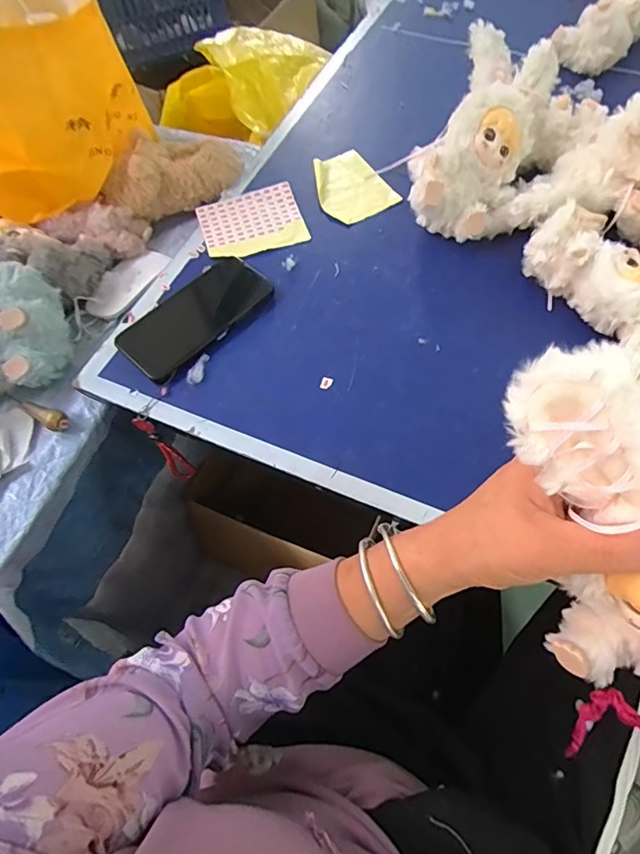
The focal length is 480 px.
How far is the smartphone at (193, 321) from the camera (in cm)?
53.3
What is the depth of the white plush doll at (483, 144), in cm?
54.7
